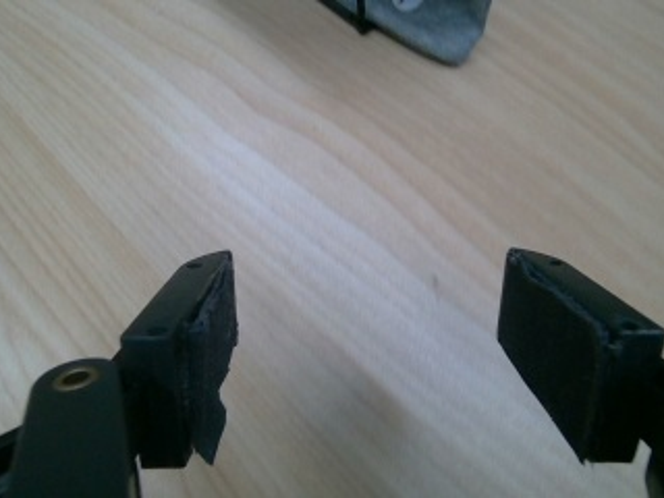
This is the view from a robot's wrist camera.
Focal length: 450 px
What's the z-distance of point (604, 432) from the camera?
About 6.9cm from the camera.
What distance is point (411, 303) from the camera at?
Its depth is about 15.0cm.
In three-dimensional space, how far apart are point (349, 303) and point (245, 117)?
~8.6cm
Report the depth value at point (349, 303).
Around 14.7cm.
